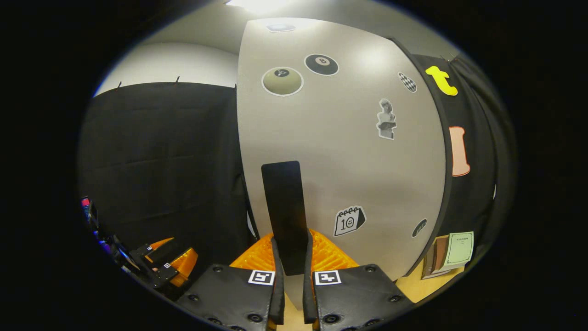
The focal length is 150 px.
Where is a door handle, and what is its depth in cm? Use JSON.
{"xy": [284, 209], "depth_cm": 10.4}
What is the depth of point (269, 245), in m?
0.098
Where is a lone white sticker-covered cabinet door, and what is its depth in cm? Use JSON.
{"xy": [340, 152], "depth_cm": 14.3}
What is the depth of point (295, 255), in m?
0.106
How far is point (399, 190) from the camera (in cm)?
14.8
